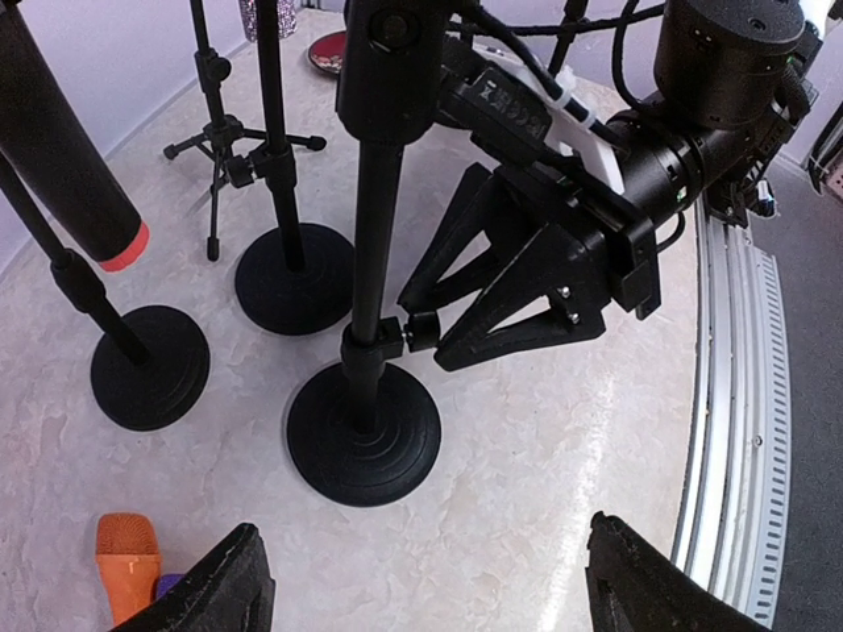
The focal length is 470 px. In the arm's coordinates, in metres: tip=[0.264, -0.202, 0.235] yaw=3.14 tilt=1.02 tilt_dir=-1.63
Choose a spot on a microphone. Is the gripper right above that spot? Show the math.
Microphone: at (45, 144)
Where the gripper would land: (399, 568)
Offset right in the picture ≈ -0.147 m
Offset up in the picture ≈ 0.122 m
Picture right, in the arm's axes = (cos(yaw), sin(yaw)) = (cos(3.14), sin(3.14)) = (-1.000, 0.002)
Picture up, in the arm's axes = (-sin(yaw), cos(yaw)) = (-0.002, -1.000)
Move = offset right * picture right + offset up * picture up = -0.147 * (-1.000, 0.002) + 0.122 * (-0.002, -1.000) = (0.147, -0.122) m
Target = tip + move = (0.264, -0.202) + (0.147, -0.122) = (0.411, -0.324) m
Distance to move = sqrt(0.147^2 + (-0.122)^2) = 0.191 m
Lined up (within 0.02 m)? 0.191 >= 0.02, so no
